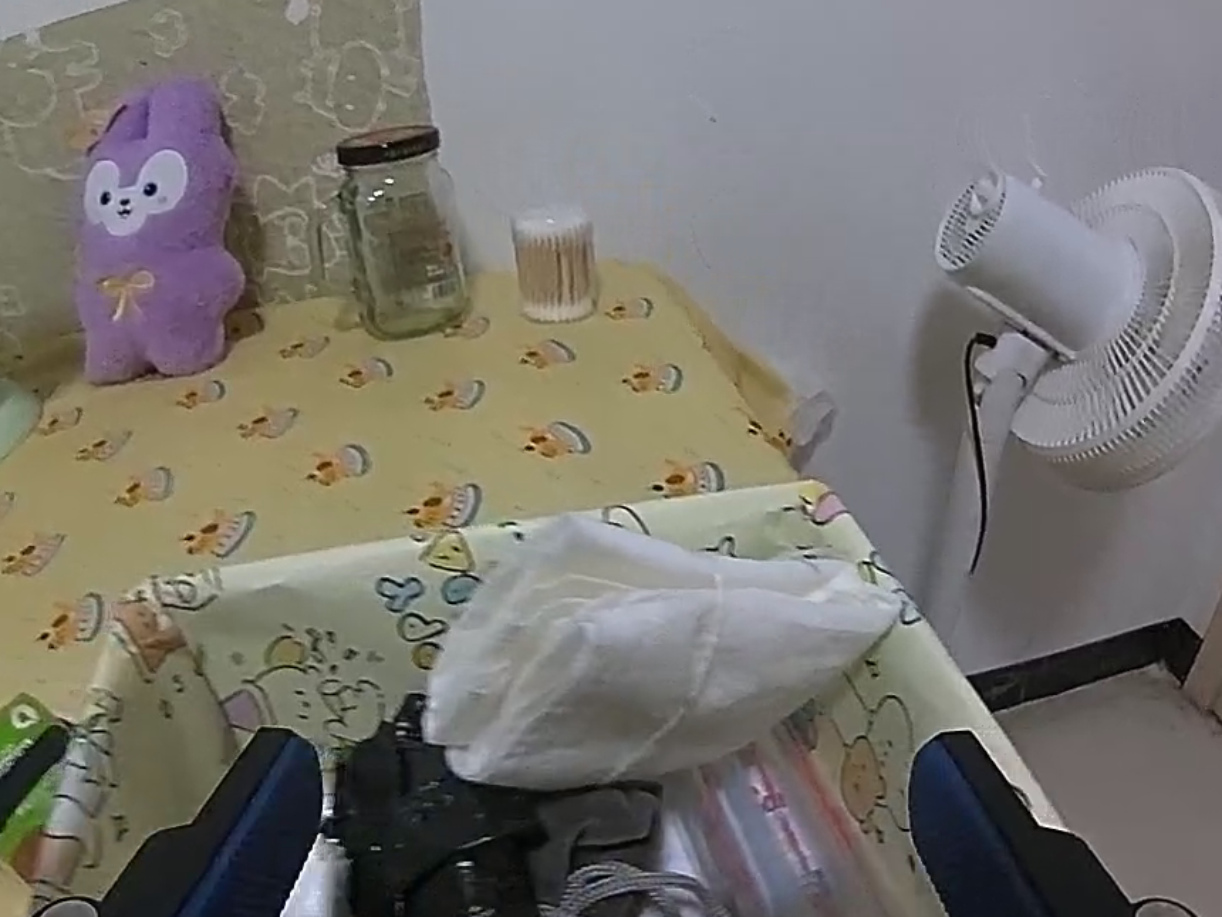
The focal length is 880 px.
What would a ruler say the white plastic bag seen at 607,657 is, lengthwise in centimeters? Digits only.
8.2
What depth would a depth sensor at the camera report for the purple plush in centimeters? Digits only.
54.1
